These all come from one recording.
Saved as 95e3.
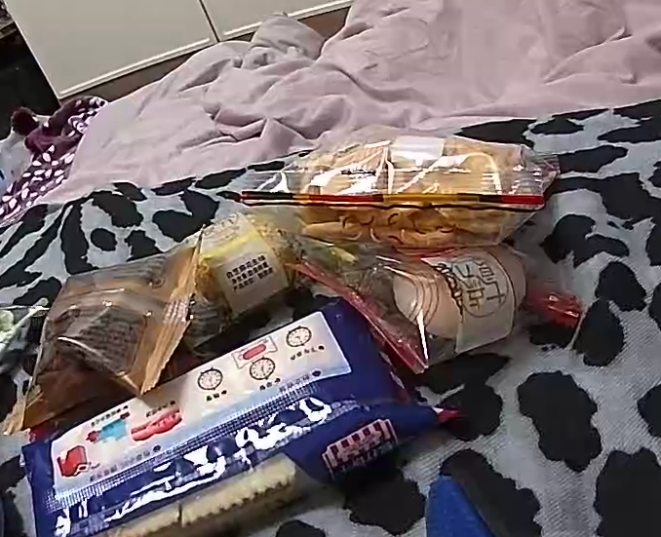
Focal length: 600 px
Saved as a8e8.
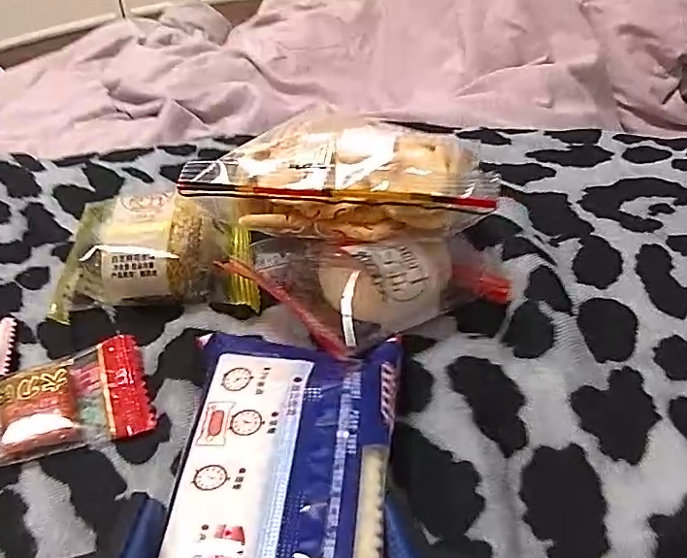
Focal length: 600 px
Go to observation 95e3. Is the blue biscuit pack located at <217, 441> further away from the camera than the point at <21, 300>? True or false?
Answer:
false
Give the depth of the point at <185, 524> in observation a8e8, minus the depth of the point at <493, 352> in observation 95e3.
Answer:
-6.7 centimeters
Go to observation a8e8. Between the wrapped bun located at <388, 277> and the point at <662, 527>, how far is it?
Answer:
about 9.6 centimeters
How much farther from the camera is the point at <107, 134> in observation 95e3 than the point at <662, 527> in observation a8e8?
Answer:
93.4 centimeters
